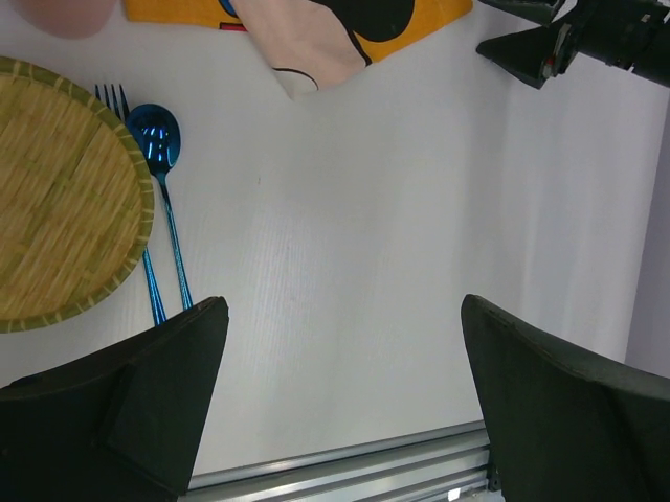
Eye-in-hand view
Forward distance along the approach axis, fingertips to the blue spoon @ (x=152, y=124)? Give it in mm.
Approximately 181 mm.

Please estimate how far the round woven yellow plate @ (x=75, y=180) lies ahead of the gripper tips along its pointing axis. Give it in mm.
Roughly 142 mm.

Figure out whether the round woven yellow plate @ (x=75, y=180) lies left or right of the hand.
Left, that's it.

how much to nudge the hand left or right for the blue spoon @ (x=152, y=124)
Give it in mm.
Should be 141 mm to the left.

Give the horizontal offset in the image from the fingertips to the fork @ (x=154, y=295). Give it in mm.
Approximately 155 mm to the left.

Along the approach direction, how far is the fork @ (x=154, y=295) past the fingertips? Give it in mm.
About 105 mm.

